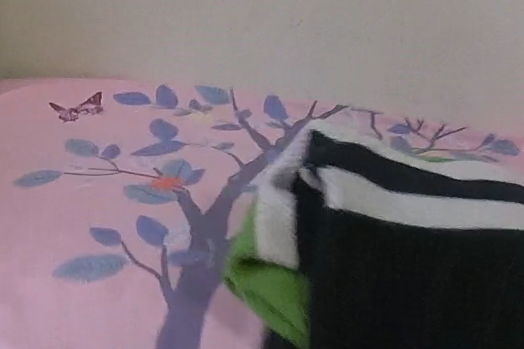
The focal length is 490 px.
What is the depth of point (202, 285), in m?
0.29
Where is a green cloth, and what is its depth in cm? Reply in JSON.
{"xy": [275, 293], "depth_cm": 23.6}
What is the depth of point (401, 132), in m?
0.54
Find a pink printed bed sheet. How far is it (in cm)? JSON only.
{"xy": [56, 231], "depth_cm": 31.1}
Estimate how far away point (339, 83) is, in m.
0.55
